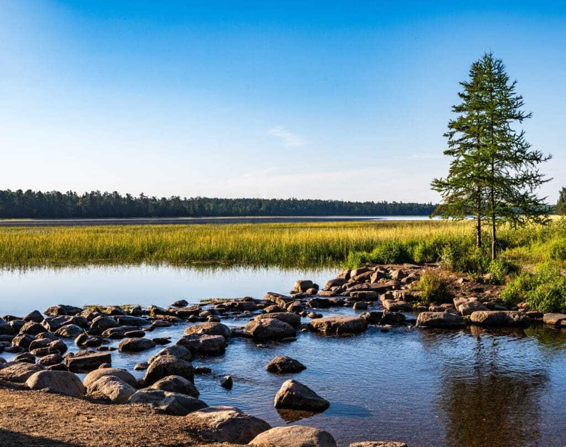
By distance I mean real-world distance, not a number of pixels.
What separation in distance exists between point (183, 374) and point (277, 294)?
29.3 ft

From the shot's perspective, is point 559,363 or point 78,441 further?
point 559,363

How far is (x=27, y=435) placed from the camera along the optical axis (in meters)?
5.41

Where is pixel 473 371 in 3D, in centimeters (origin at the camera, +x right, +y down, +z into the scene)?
(376, 292, 984)

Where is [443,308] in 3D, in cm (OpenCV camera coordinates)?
(515, 272, 1605)

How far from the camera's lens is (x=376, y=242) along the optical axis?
32.6 metres

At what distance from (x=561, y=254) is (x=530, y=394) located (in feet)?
52.5

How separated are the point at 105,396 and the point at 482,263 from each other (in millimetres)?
16440

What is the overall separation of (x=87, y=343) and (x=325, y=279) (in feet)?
46.9

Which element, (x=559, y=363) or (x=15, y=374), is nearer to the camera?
(x=15, y=374)

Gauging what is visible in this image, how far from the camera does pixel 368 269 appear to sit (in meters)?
23.4

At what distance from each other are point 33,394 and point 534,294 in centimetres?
1385

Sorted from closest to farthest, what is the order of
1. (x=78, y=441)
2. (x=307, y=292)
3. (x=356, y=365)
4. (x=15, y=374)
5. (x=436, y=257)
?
(x=78, y=441) < (x=15, y=374) < (x=356, y=365) < (x=307, y=292) < (x=436, y=257)

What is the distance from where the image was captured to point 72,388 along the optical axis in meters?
8.00

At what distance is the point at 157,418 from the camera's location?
6625mm

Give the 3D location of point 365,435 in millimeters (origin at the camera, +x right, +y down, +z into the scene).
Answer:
(1165, 2985, 7027)

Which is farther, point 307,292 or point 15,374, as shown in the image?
point 307,292

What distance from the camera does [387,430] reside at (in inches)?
283

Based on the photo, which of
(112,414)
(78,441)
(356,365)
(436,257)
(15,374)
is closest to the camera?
(78,441)

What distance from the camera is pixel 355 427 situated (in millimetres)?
7270

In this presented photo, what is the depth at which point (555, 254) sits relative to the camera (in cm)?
2225

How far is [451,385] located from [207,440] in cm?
496

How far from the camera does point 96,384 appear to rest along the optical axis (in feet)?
26.6
